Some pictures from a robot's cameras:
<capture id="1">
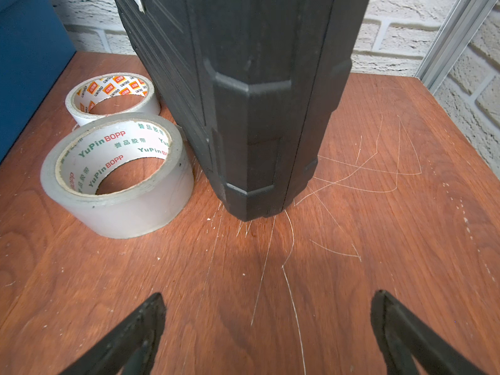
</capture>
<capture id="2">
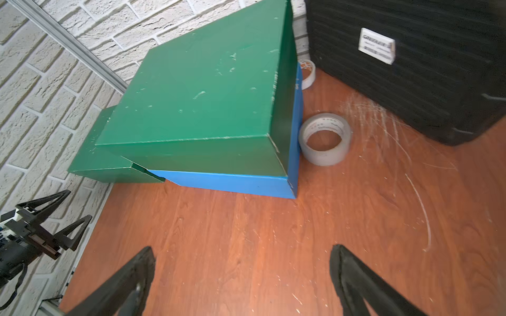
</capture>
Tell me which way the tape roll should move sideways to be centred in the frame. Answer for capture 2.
left
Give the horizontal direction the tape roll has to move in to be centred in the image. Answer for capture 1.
right
